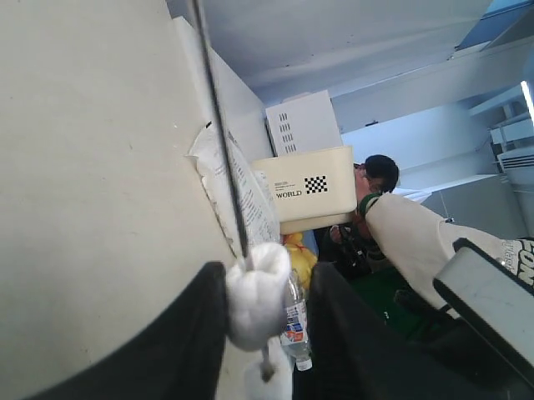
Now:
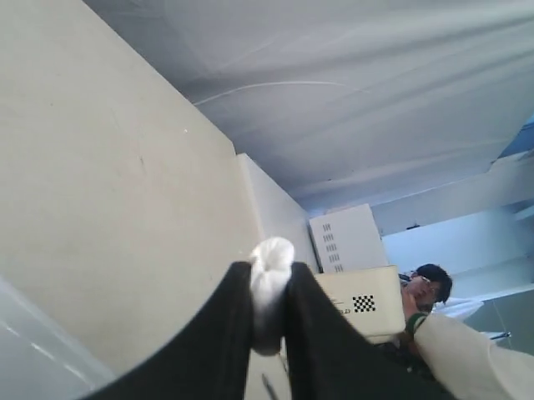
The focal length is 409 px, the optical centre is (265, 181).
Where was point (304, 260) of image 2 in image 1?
[259, 151]
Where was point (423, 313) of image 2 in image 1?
[376, 195]
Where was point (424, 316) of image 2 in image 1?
[377, 197]
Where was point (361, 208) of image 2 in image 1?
[320, 95]
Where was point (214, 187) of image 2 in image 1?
[137, 46]
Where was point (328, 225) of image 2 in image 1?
[285, 114]
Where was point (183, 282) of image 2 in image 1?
[88, 146]
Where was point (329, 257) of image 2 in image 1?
[285, 148]
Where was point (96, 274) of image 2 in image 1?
out of view
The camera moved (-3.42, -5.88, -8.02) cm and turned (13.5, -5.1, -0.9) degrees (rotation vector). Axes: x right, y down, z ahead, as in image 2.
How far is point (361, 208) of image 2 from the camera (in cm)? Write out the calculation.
Match in image 1: (320, 95)
Lens distortion: small
Corrected for the turn = (320, 95) rotated by (-13.5, 5.1, 0.9) degrees = (357, 193)
Parallax in y = 193 - 208 = -15 px
Pixels from centre = 193 - 181 = 12 px
Depth = (focal length × move down - pixels from centre × move ahead) / parallax = (409 × (-5.88) - 12 × (-8.02)) / (-15) = (-2404.92 - (-96.24)) / (-15) = -2308.68 / (-15) = 153.9 cm
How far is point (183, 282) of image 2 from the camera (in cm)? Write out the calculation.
Match in image 1: (88, 146)
Lens distortion: small
Corrected for the turn = (88, 146) rotated by (-13.5, 5.1, 0.9) degrees = (129, 240)
Parallax in x = 129 - 183 = -54 px
Pixels from centre = 129 - 265 = -136 px
Depth = (focal length × move right - pixels from centre × move ahead) / parallax = (409 × (-3.42) - (-136) × (-8.02)) / (-54) = (-1398.78 - 1090.72) / (-54) = -2489.5 / (-54) = 46.1 cm
